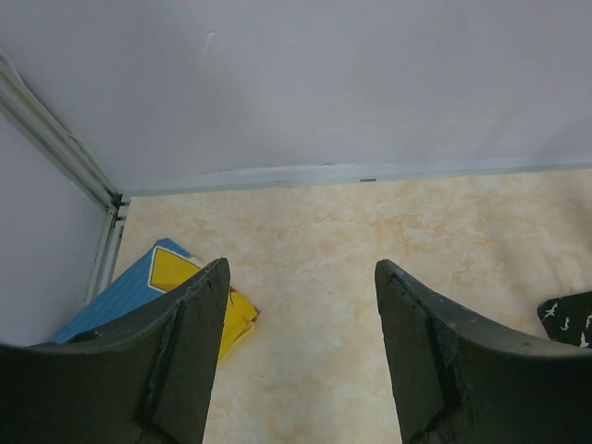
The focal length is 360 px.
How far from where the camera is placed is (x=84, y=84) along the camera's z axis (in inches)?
18.20

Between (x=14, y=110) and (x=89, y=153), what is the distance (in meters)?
0.13

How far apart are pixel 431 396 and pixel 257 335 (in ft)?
1.41

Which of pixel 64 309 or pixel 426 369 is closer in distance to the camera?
pixel 426 369

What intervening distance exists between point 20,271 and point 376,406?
0.48m

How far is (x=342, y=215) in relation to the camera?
22.53 inches

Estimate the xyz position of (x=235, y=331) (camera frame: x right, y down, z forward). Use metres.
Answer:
(-0.086, 0.143, 0.473)

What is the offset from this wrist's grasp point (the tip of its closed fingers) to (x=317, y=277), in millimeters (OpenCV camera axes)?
(24, 61, 375)

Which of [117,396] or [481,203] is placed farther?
[481,203]

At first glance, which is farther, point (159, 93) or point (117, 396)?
point (159, 93)

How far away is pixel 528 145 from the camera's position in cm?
58.1

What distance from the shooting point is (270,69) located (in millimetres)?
452

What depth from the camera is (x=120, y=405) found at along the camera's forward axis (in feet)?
0.21

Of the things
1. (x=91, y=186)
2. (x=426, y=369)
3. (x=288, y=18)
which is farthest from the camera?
(x=91, y=186)

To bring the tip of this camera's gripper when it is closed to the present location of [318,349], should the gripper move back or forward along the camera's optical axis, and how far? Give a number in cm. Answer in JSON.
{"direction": "forward", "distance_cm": 32.6}

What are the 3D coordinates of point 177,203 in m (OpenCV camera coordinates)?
(-0.208, -0.031, 0.606)

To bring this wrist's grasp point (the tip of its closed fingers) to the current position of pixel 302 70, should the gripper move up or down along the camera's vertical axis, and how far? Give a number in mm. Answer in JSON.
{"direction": "up", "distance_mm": 211}

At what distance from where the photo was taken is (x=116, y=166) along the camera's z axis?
0.60 metres

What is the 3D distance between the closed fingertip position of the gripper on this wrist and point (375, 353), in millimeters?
365

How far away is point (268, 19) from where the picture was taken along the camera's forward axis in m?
0.40

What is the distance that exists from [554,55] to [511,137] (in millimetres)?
142

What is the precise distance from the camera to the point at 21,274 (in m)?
0.46

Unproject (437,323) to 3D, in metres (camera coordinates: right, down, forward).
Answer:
(0.032, 0.023, 0.083)

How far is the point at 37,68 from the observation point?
1.445ft

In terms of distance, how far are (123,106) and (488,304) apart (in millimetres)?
571

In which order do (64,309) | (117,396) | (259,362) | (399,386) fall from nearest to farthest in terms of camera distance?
(117,396) < (399,386) < (259,362) < (64,309)

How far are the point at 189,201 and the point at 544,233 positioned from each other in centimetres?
55.9
